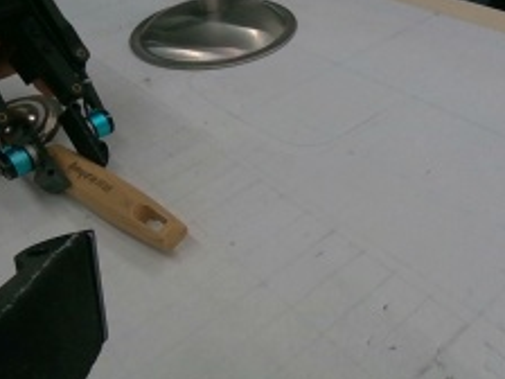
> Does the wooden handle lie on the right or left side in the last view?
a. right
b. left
b. left
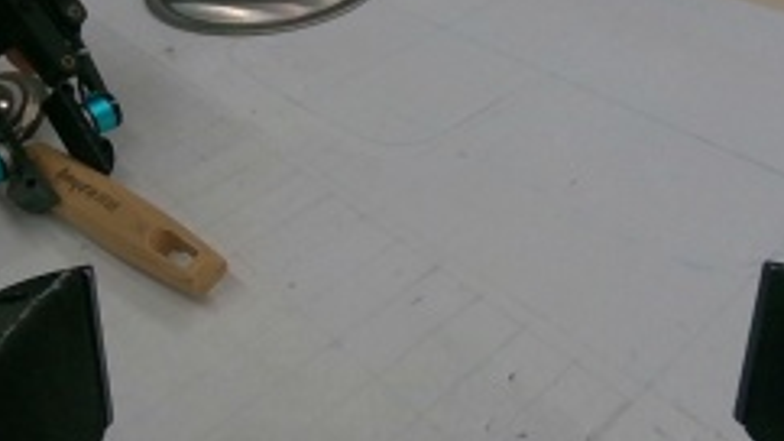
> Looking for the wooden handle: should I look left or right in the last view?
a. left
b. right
a. left
